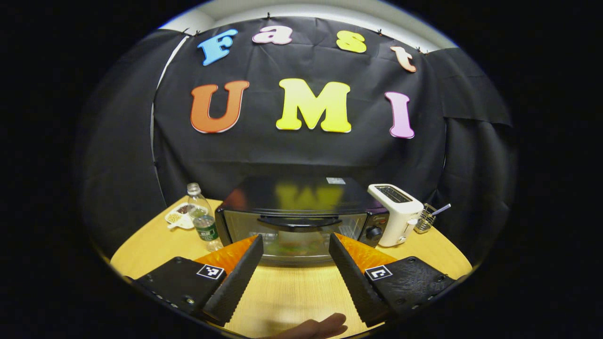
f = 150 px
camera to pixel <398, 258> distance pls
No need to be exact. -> about 27 cm
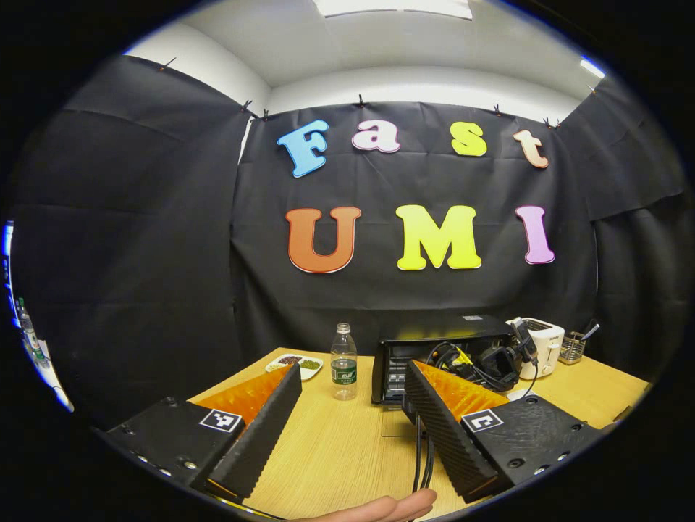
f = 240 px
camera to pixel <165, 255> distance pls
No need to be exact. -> about 60 cm
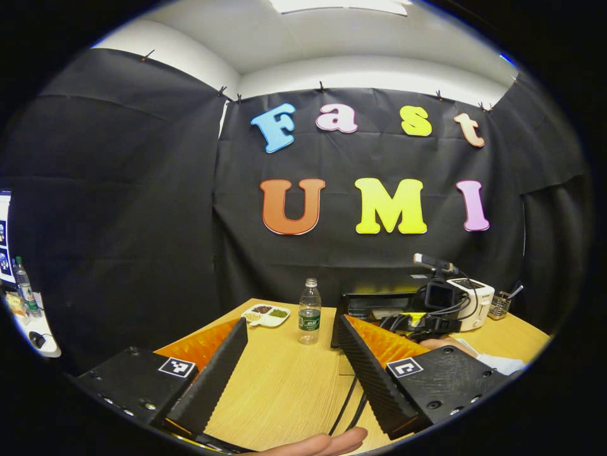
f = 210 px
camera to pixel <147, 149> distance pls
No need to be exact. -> about 57 cm
